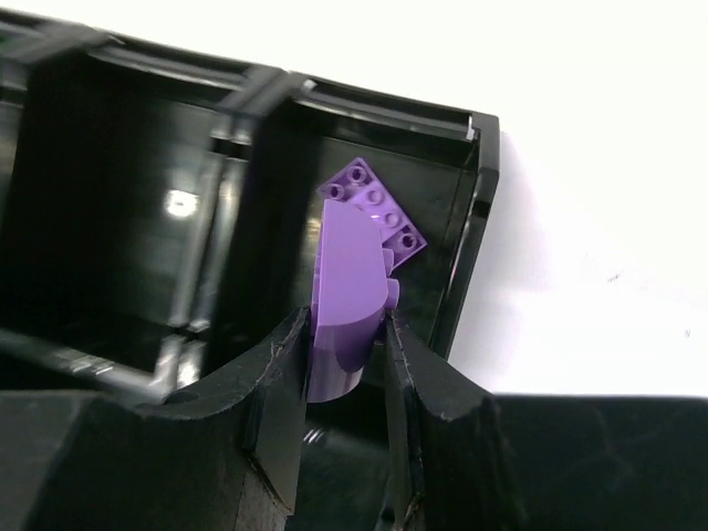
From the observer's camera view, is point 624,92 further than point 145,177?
No

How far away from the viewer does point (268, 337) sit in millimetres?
112

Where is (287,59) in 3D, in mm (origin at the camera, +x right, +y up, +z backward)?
(-47, 127, -270)

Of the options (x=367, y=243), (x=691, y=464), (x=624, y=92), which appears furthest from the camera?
(x=624, y=92)

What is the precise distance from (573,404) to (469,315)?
0.798 feet

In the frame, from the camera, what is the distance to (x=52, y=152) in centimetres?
23.5

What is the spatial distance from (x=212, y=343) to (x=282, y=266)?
0.262ft

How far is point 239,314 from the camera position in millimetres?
236

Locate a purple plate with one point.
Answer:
[377,210]

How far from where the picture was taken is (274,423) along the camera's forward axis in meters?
0.083

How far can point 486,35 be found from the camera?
255mm

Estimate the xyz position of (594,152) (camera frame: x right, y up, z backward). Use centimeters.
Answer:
(13.7, 6.6, -25.4)

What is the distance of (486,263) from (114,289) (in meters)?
0.244

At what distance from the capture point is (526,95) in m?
0.256

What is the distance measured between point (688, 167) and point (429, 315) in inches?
6.80

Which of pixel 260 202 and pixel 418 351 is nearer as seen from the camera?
pixel 418 351

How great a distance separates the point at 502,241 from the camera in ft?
0.867

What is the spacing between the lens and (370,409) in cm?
23.8
